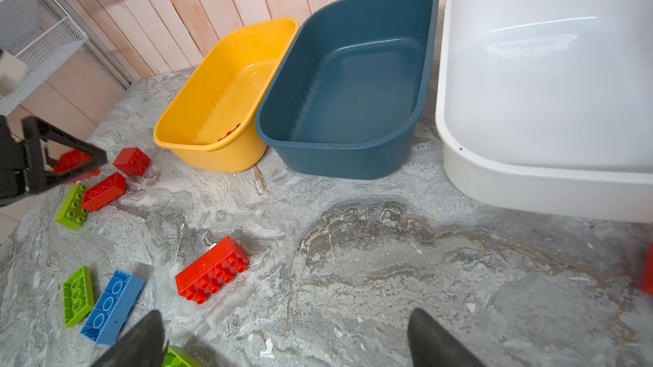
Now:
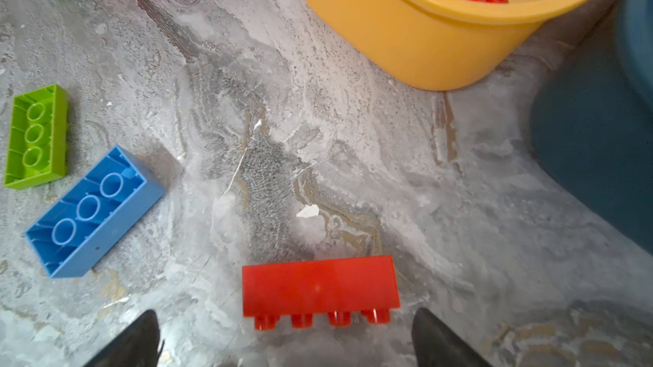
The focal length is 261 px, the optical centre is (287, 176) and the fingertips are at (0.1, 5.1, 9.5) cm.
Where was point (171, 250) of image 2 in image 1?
[154, 306]
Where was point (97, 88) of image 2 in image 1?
[104, 257]
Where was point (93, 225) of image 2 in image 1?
[111, 309]
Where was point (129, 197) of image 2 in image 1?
[125, 286]
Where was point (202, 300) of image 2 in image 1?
[173, 318]
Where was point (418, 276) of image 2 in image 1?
[262, 243]
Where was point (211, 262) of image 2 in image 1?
[173, 299]
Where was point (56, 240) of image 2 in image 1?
[95, 326]
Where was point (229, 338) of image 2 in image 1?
[188, 326]
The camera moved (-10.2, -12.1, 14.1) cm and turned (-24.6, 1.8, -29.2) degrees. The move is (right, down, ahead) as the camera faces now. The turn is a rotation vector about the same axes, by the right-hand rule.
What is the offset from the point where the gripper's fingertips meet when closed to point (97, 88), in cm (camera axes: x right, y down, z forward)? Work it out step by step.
Same point in image 1: (104, 257)
Lens distortion: small, but non-square pixels can throw off triangulation
Depth ≈ 20.0 cm
Right of the camera ≈ -14.5 cm
Down from the camera ≈ -6.3 cm
Offset = (right, down, depth) − fingertips = (-14.5, -6.3, 20.0) − (0.1, 5.1, 9.5) = (-14.6, -11.4, 10.5) cm
Would the fingertips close on that exact spot? no
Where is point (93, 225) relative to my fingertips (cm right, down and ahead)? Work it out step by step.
Same point in image 1: (111, 309)
Lens distortion: small, but non-square pixels can throw off triangulation
Depth ≈ 15.2 cm
Right of the camera ≈ -11.3 cm
Down from the camera ≈ 2.7 cm
Offset = (right, down, depth) − fingertips = (-11.3, 2.7, 15.2) − (0.1, 5.1, 9.5) = (-11.4, -2.4, 5.7) cm
Would the fingertips close on that exact spot? no
